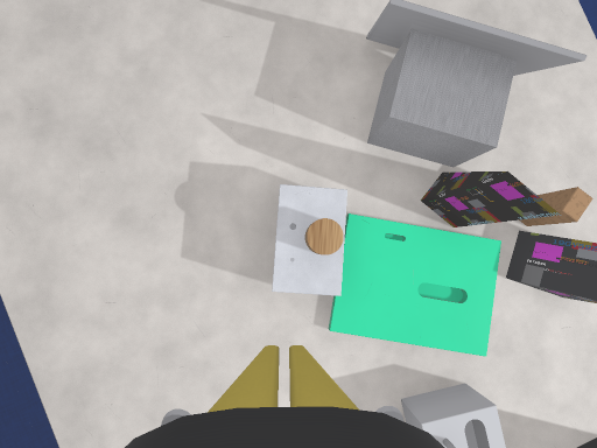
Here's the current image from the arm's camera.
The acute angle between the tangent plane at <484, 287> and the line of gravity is 90 deg.
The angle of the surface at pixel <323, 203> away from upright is 90 deg.
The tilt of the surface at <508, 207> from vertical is 0 deg.
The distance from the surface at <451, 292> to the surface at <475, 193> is 5.7 inches.
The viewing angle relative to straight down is 5 deg.
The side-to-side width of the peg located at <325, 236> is 1.3 inches.
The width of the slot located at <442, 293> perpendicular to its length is 0.6 inches.
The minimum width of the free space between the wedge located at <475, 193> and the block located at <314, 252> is 3.9 inches.
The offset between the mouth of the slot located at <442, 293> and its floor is 0.4 inches.
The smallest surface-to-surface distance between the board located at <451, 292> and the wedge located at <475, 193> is 0.3 inches.
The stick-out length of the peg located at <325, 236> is 1.0 inches.
